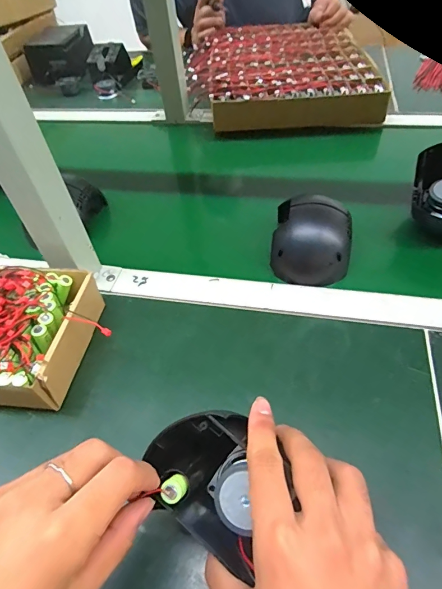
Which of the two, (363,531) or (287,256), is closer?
(363,531)

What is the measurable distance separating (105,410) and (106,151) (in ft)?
2.216

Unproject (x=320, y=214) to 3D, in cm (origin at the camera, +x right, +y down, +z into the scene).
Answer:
(11.6, -9.3, 44.7)

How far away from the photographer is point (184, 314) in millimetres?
434

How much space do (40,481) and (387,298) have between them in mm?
367

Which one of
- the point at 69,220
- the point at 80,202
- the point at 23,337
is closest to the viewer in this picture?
the point at 23,337

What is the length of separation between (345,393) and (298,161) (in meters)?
0.534

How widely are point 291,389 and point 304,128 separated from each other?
531 millimetres

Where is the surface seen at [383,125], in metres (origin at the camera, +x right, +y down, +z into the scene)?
(0.291, -0.302, 0.685)

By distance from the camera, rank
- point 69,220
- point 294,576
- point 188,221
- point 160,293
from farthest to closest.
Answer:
point 188,221 → point 160,293 → point 69,220 → point 294,576

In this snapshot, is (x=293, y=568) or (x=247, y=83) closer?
(x=293, y=568)

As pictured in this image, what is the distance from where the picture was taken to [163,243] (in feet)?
2.850

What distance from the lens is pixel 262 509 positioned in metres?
0.205

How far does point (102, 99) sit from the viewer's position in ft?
2.805

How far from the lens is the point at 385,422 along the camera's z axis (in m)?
0.331

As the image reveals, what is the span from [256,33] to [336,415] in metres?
0.912

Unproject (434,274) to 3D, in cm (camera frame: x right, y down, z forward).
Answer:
(27.6, -2.6, 49.5)

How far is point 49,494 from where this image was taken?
0.600 feet

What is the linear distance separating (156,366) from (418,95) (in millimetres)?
747

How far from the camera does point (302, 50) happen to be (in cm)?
82.2

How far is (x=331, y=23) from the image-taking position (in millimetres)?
885

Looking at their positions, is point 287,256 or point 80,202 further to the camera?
point 80,202

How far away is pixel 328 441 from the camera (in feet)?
1.063
